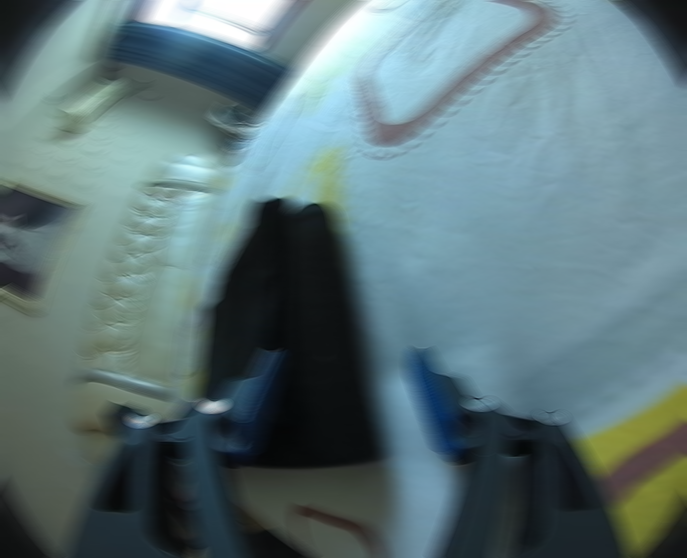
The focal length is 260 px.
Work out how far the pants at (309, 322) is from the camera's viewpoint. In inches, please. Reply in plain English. 5.2 inches.
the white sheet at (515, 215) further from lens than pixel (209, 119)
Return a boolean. False
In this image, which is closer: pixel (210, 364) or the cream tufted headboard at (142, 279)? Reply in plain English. Pixel (210, 364) is nearer.
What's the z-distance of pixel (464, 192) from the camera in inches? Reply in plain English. The camera is 4.4 inches from pixel (464, 192).
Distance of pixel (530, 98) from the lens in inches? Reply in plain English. Estimated at 3.3 inches.
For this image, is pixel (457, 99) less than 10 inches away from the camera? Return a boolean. True
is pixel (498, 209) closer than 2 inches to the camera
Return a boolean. False
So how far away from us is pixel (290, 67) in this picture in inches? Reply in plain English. 77.4 inches, roughly.
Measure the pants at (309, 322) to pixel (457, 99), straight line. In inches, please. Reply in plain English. About 6.4 inches, straight-line.
